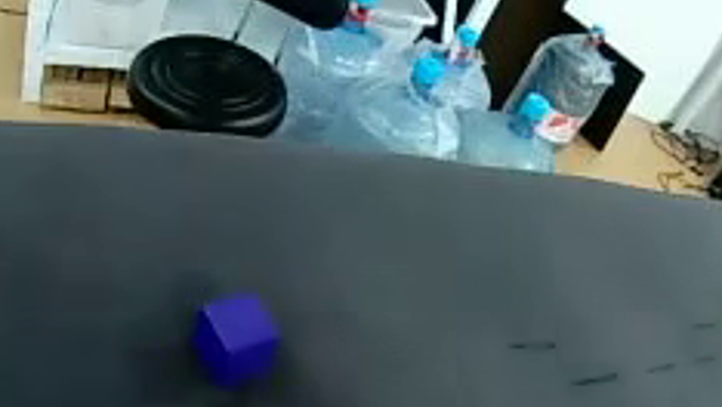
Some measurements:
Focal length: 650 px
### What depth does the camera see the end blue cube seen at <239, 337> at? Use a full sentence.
The z-distance from the camera to the end blue cube seen at <239, 337> is 30.2 cm.

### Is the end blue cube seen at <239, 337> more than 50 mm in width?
No

